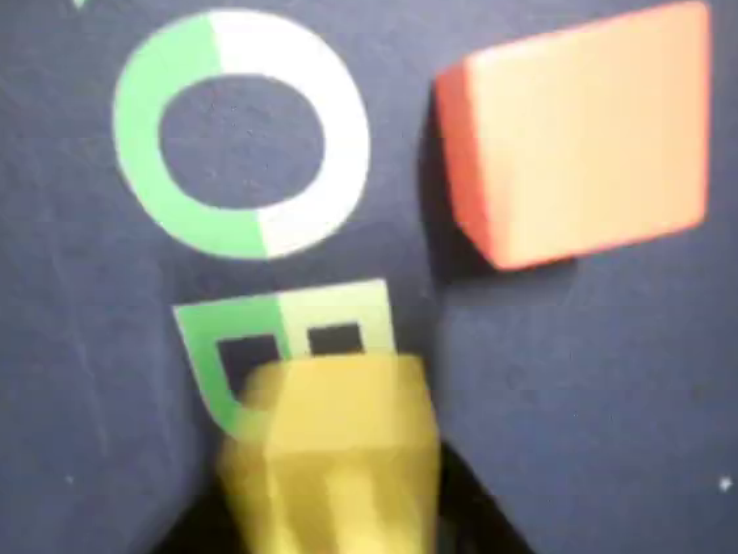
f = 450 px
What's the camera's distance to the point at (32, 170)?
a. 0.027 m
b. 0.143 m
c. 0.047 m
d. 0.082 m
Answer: d
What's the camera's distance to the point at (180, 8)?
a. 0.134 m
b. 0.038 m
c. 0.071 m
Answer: c
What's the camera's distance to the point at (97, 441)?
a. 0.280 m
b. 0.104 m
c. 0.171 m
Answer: b
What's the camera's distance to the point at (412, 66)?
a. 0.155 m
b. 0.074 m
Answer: b
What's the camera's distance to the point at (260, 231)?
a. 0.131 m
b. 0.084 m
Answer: b
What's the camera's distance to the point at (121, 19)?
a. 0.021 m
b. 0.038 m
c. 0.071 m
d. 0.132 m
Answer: c
